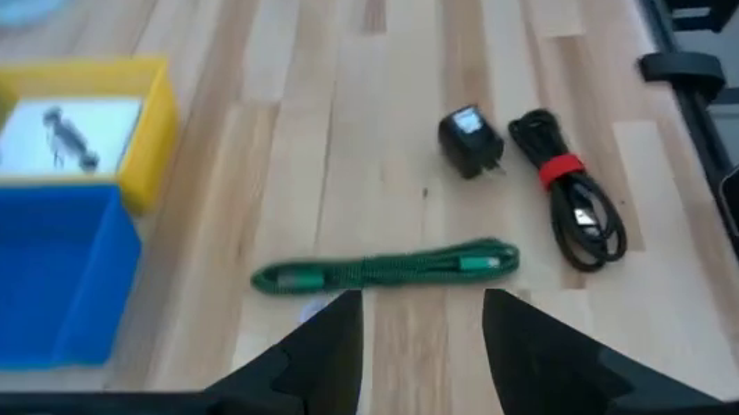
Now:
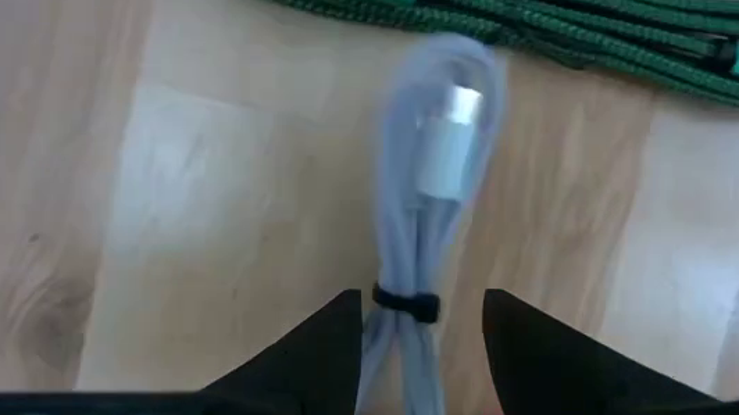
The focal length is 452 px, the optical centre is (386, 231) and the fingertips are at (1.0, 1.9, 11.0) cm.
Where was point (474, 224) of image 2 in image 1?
[374, 364]
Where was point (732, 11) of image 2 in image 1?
[454, 248]
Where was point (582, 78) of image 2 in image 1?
[404, 289]
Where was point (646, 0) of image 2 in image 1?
[418, 254]
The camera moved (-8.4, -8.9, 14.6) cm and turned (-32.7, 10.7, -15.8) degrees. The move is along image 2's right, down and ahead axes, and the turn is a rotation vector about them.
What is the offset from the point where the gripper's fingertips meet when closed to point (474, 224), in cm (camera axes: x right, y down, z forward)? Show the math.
Same point in image 1: (374, 364)
Lens distortion: small
Corrected for the turn = (374, 364) rotated by (32.7, -10.7, 15.8) degrees = (286, 80)
Parallax in x = 286 - 474 = -188 px
Pixels from centre = 286 - 386 = -100 px
Depth = (focal length · move right - pixels from centre · move ahead) / parallax = (452 · (-8.4) - (-100) · 14.6) / (-188) = (-3796.8 - (-1460)) / (-188) = -2336.8 / (-188) = 12.4 cm
Right of the camera = (x - centre x) · depth / focal length = (474 - 386) · 12.4 / 452 = 2.4 cm
Down from the camera = (y - centre y) · depth / focal length = (224 - 231) · 12.4 / 452 = -0.2 cm
Offset = (right, down, depth) - fingertips = (2.4, -0.2, 12.4) - (1.0, 1.9, 11.0) = (1.4, -2.1, 1.4) cm
If I closed now, would that point be between the fingertips? no
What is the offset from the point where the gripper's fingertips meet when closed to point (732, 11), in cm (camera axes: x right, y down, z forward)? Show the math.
Same point in image 1: (454, 248)
Lens distortion: small
Corrected for the turn = (454, 248) rotated by (32.7, -10.7, 15.8) degrees = (403, -22)
Parallax in x = 403 - 732 = -329 px
Pixels from centre = 403 - 386 = 17 px
Depth = (focal length · move right - pixels from centre · move ahead) / parallax = (452 · (-8.4) - 17 · 14.6) / (-329) = (-3796.8 - 248.2) / (-329) = -4045 / (-329) = 12.3 cm
Right of the camera ≈ 9.6 cm
Down from the camera ≈ -6.1 cm
Offset = (right, down, depth) - fingertips = (9.6, -6.1, 12.3) - (1.0, 1.9, 11.0) = (8.6, -8.0, 1.3) cm
If I closed now, would that point be between the fingertips? no
